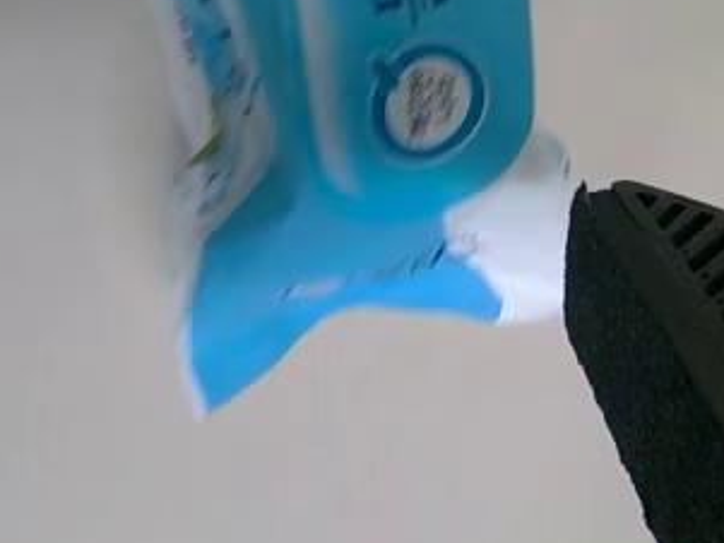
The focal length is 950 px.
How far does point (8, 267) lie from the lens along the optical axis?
0.20 meters

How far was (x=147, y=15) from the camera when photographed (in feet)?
0.64

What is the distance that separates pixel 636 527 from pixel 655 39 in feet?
0.39

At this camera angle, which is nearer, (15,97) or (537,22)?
(15,97)

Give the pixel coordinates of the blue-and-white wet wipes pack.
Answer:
(378, 8)

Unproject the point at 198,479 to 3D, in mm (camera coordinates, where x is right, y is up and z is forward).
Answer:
(-36, -45, 211)

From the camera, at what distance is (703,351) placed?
0.09 metres

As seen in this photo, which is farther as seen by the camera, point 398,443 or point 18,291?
point 398,443

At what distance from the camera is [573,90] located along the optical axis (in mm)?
221

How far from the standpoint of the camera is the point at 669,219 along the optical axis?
0.11 m

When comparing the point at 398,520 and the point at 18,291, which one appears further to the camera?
the point at 398,520

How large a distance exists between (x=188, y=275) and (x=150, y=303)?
1.0 cm

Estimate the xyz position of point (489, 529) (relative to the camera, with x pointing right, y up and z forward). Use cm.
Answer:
(2.9, -5.9, 23.1)

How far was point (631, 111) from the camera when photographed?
225mm

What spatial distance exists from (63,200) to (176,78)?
3.5cm

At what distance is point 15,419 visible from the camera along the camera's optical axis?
20.0 cm

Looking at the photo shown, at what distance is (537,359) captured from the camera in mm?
228

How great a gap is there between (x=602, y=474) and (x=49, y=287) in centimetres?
13.6
